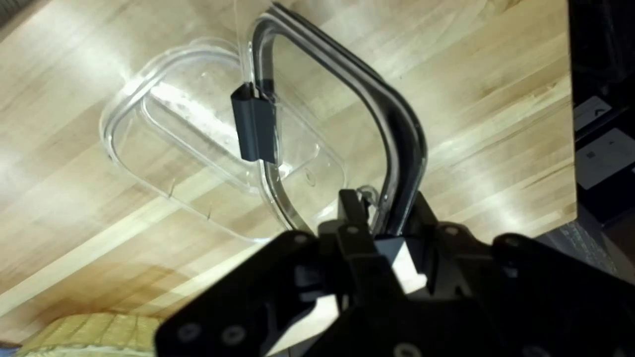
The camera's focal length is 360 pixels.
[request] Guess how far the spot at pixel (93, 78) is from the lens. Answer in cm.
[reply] I'd estimate 27.8 cm.
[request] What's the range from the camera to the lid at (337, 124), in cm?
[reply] Approximately 35.1 cm.
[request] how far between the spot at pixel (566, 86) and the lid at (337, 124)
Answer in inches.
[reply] I'd say 9.5 in.
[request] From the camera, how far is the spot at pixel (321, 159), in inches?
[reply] The camera is 14.7 in from the spot at pixel (321, 159).
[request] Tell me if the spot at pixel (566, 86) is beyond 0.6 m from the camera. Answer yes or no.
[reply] no
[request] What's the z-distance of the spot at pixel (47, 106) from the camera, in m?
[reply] Around 0.286 m.
